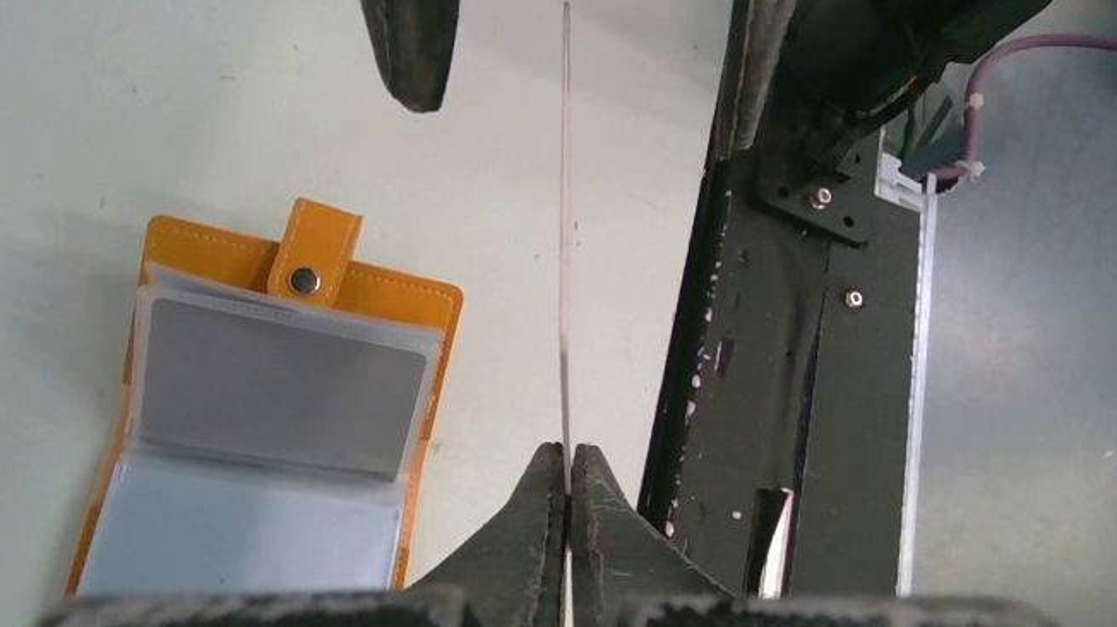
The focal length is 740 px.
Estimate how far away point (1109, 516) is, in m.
0.399
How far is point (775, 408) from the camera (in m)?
0.342
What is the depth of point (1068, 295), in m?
0.435
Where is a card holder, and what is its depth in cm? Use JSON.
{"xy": [254, 499], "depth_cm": 25.0}
